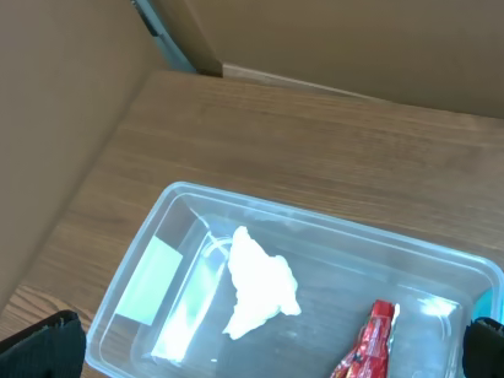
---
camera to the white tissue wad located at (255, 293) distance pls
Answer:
Approx. 38.8 centimetres
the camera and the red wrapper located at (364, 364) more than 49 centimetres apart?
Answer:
No
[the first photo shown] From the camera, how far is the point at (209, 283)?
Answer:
Approx. 45.9 centimetres
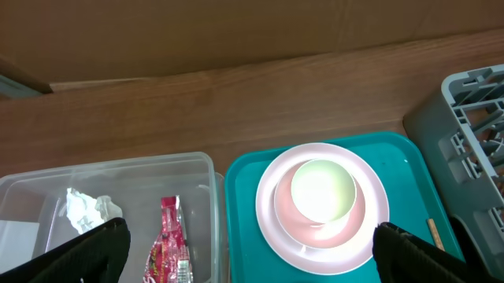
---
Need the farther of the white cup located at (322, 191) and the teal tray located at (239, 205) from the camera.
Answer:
The teal tray
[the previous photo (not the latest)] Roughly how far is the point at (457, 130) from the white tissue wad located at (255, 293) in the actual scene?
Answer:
Approx. 30.9 centimetres
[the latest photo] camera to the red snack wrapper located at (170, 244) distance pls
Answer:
Approx. 36.5 centimetres
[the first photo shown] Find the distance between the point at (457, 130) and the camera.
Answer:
Approx. 46.6 centimetres
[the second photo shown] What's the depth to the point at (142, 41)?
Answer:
Approx. 45.7 centimetres
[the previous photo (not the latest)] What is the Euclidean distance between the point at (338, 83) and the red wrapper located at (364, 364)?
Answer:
Approx. 37.5 centimetres
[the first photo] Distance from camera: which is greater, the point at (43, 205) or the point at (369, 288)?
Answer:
The point at (43, 205)
